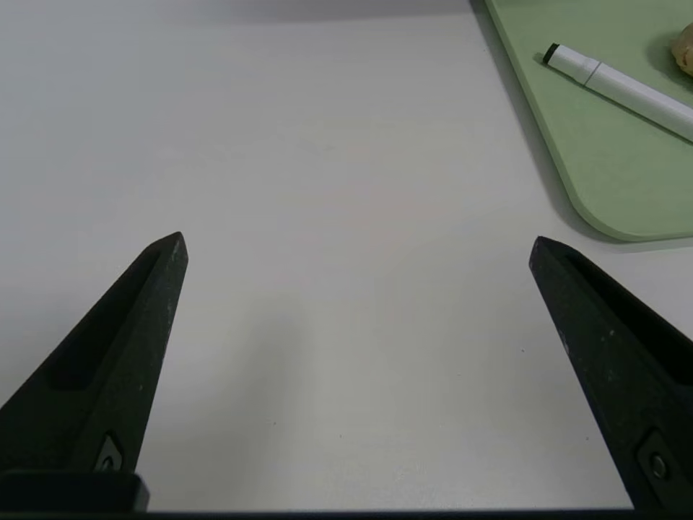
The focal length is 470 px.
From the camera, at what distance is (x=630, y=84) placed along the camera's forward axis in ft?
1.095

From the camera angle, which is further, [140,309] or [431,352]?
[431,352]

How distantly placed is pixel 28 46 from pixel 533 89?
36.4 centimetres

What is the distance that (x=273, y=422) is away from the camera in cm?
22.7

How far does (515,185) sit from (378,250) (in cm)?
10.4

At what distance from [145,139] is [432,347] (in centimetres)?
22.2

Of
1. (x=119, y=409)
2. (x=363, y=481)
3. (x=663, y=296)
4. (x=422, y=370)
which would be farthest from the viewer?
(x=663, y=296)

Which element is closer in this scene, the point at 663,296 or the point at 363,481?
the point at 363,481

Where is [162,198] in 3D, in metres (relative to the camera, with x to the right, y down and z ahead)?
(-0.112, -0.037, 0.278)

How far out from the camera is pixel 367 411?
0.234 metres

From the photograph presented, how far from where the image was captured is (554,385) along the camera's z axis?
24.8cm

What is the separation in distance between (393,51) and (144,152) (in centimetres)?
19.7

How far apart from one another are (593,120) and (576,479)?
23.8 centimetres

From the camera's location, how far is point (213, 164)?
293mm

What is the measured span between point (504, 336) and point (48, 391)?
231mm

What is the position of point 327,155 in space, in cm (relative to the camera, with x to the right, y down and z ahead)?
(-1.3, -6.8, 30.4)

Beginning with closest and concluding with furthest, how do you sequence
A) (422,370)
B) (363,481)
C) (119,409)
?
(119,409)
(363,481)
(422,370)

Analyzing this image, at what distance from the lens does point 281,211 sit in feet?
0.924

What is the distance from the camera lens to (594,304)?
3.80 inches

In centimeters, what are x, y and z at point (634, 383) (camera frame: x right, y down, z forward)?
(5.1, 2.2, 8.5)

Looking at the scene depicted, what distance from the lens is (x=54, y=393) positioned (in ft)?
0.228

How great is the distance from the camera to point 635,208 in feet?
0.989

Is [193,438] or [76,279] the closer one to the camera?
[193,438]
